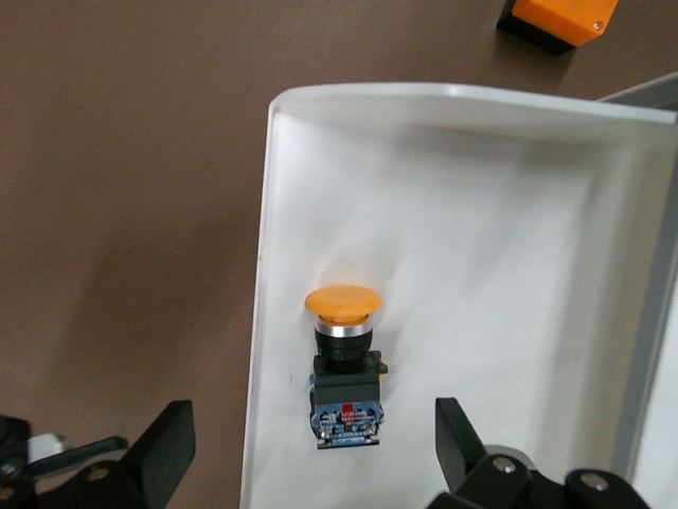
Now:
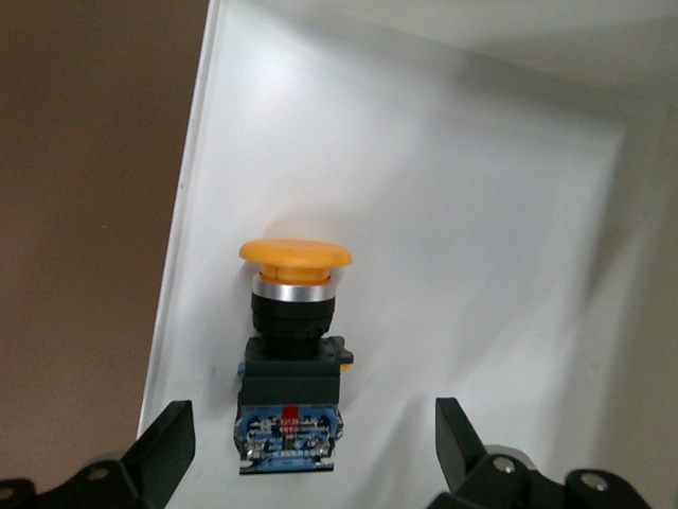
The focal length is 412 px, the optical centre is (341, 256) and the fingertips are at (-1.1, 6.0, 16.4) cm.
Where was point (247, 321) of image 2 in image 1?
[313, 345]
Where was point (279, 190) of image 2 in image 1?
[327, 251]
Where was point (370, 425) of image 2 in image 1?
[404, 409]
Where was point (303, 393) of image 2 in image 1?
[354, 395]
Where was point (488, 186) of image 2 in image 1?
[484, 231]
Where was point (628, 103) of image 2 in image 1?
[594, 153]
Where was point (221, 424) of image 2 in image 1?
[299, 416]
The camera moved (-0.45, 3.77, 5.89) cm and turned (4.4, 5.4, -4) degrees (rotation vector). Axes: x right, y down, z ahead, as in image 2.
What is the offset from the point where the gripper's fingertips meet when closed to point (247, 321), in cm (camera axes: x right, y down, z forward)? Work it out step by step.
Match in image 1: (313, 345)
Lens distortion: small
With the camera's turn undone = (313, 345) rotated by (-4.4, -5.4, 4) degrees = (265, 376)
Parallax in y = 376 - 321 = 55 px
Pixels from centre = 376 - 256 = 120 px
Depth = (focal length * move down - pixels from centre * move ahead) / parallax = (412 * 3.77 - 120 * 5.89) / 55 = (1553.24 - 706.8) / 55 = 846.44 / 55 = 15.4 cm
Right of the camera = (x - centre x) * depth / focal length = (247 - 341) * 15.4 / 412 = -3.5 cm
Down from the camera = (y - centre y) * depth / focal length = (321 - 256) * 15.4 / 412 = 2.4 cm
From the fingertips = (right, down, depth) - fingertips = (-3.5, 2.4, 15.4) - (-1.1, 6.0, 16.4) = (-2.4, -3.6, -1.0) cm
Would closing now pinch that exact spot? no
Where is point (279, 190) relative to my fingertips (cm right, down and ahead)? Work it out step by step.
Match in image 1: (327, 251)
Lens distortion: small
With the camera's turn undone = (327, 251) rotated by (-4.4, -5.4, 4) degrees = (287, 280)
Parallax in y = 280 - 190 = 90 px
Pixels from centre = 280 - 256 = 24 px
Depth = (focal length * move down - pixels from centre * move ahead) / parallax = (412 * 3.77 - 24 * 5.89) / 90 = (1553.24 - 141.36) / 90 = 1411.88 / 90 = 15.7 cm
Right of the camera = (x - centre x) * depth / focal length = (279 - 341) * 15.7 / 412 = -2.4 cm
Down from the camera = (y - centre y) * depth / focal length = (190 - 256) * 15.7 / 412 = -2.5 cm
From the fingertips = (right, down, depth) - fingertips = (-2.4, -2.5, 15.7) - (-1.1, 6.0, 16.4) = (-1.3, -8.5, -0.7) cm
Would closing now pinch that exact spot? no
